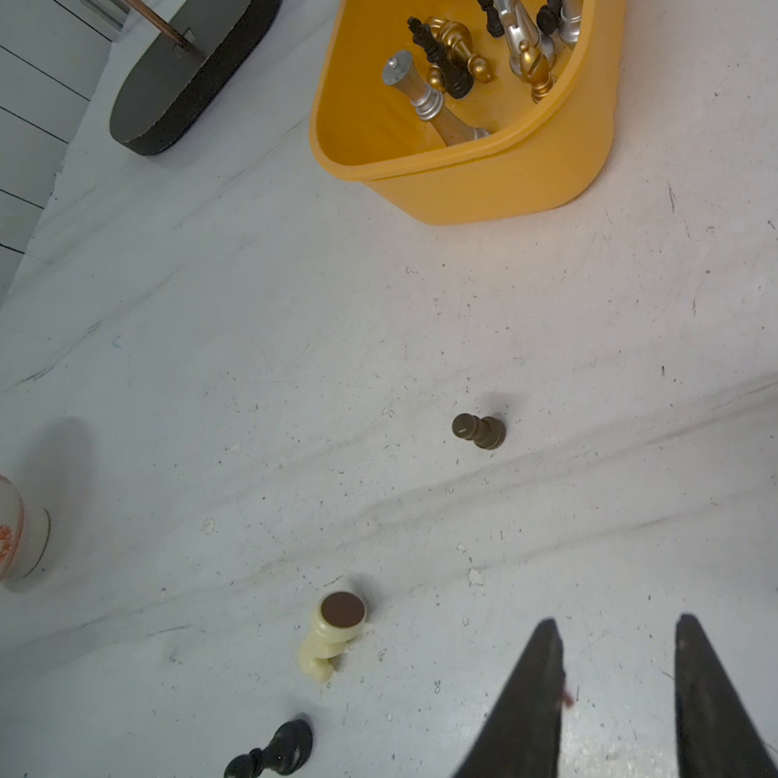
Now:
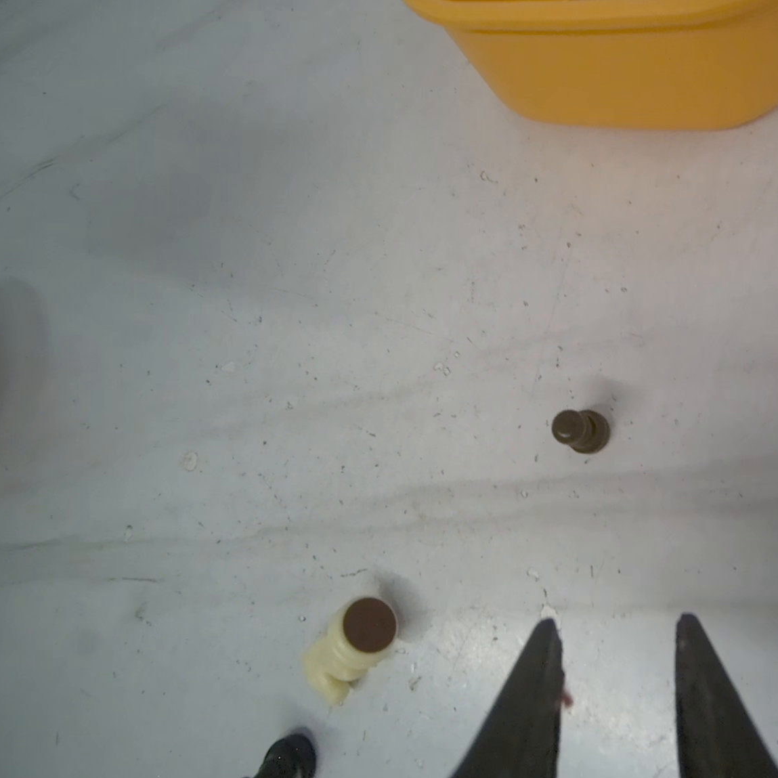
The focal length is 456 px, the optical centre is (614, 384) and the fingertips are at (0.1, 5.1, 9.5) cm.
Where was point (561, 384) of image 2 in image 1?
[470, 404]
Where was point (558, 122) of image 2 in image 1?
[455, 223]
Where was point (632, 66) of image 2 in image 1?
[481, 180]
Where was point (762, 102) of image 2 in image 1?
[578, 184]
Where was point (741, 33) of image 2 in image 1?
[534, 149]
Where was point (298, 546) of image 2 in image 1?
[292, 570]
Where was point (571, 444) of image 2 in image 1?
[473, 441]
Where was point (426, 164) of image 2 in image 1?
[369, 270]
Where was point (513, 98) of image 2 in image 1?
[418, 215]
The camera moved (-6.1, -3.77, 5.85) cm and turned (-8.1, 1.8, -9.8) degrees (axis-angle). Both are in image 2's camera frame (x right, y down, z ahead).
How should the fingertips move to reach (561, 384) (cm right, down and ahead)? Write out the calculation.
Same point in image 1: (470, 404)
Lens distortion: small
Without the rotation = (470, 404) rotated by (8.1, -1.8, 9.8) degrees = (457, 313)
Disparity in x = 457 − 561 = -104 px
Pixels from centre = 457 − 614 = -157 px
Depth = (focal length × move right − pixels from centre × move ahead) ÷ disparity = (456 × (-6.1) − (-157) × 5.85) ÷ (-104) = (-2781.6 − (-918.45)) ÷ (-104) = -1863.15 ÷ (-104) = 17.9 cm
Right of the camera = (x − centre x) × depth ÷ focal length = (561 − 614) × 17.9 ÷ 456 = -2.1 cm
Down from the camera = (y − centre y) × depth ÷ focal length = (384 − 384) × 17.9 ÷ 456 = 0.0 cm
From the fingertips = (right, down, depth) − fingertips = (-2.1, 0.0, 17.9) − (0.1, 5.1, 9.5) = (-2.2, -5.1, 8.4) cm
Would the fingertips close on that exact spot? no
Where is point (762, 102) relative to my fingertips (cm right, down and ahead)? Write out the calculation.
Same point in image 1: (578, 184)
Lens distortion: small
Without the rotation = (578, 184) rotated by (8.1, -1.8, 9.8) degrees = (603, 96)
Disparity in x = 603 − 762 = -159 px
Pixels from centre = 603 − 614 = -11 px
Depth = (focal length × move right − pixels from centre × move ahead) ÷ disparity = (456 × (-6.1) − (-11) × 5.85) ÷ (-159) = (-2781.6 − (-64.35)) ÷ (-159) = -2717.25 ÷ (-159) = 17.1 cm
Right of the camera ≈ 5.6 cm
Down from the camera ≈ -9.9 cm
From the fingertips = (right, down, depth) − fingertips = (5.6, -9.9, 17.1) − (0.1, 5.1, 9.5) = (5.5, -15.0, 7.6) cm
Would the fingertips close on that exact spot? no
